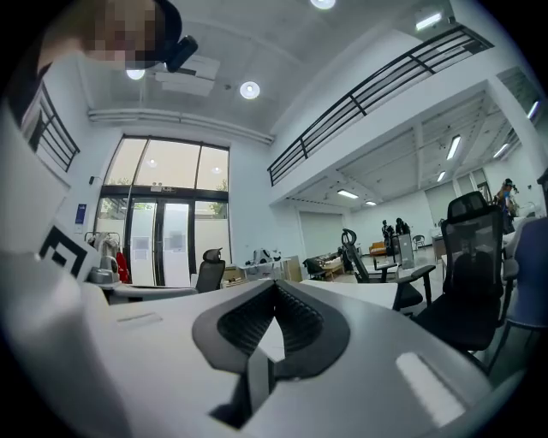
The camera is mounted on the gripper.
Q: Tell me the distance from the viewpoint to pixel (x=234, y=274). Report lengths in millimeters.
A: About 2463 mm.
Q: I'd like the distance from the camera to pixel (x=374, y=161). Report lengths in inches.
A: About 91 in.
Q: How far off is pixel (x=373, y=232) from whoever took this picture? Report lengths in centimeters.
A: About 488 cm.
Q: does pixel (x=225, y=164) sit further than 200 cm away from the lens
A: Yes.
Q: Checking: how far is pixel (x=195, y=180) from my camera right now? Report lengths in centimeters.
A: About 306 cm.
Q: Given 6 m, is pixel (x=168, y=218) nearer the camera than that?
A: Yes.
